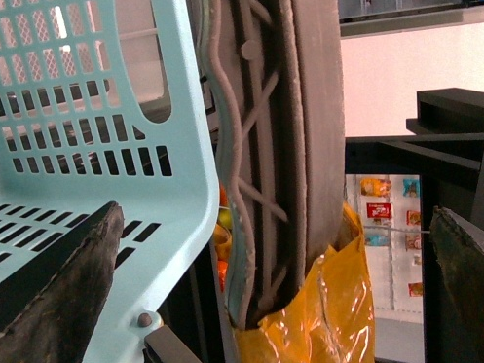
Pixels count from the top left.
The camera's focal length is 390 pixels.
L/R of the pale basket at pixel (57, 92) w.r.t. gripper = left
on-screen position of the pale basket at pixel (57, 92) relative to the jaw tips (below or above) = above
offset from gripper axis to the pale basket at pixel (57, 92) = 5.9 inches left, 2.0 inches down
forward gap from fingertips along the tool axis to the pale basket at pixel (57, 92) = 7.8 inches
